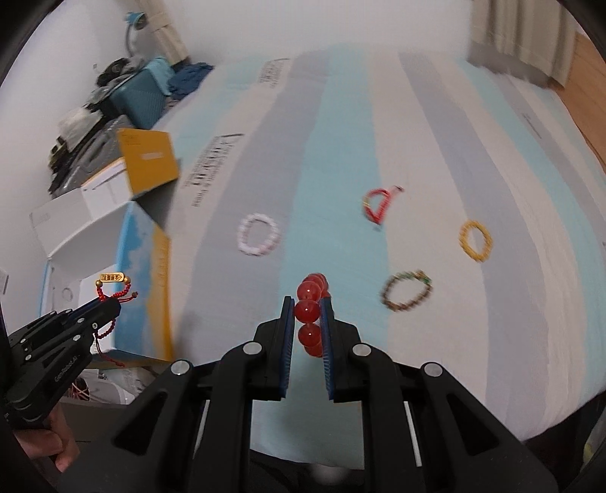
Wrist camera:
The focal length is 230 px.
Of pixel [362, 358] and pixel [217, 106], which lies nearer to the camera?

Pixel [362, 358]

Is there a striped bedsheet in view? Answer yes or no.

Yes

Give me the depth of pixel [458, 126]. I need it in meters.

0.465 m

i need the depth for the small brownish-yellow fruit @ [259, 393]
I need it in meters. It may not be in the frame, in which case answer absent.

absent

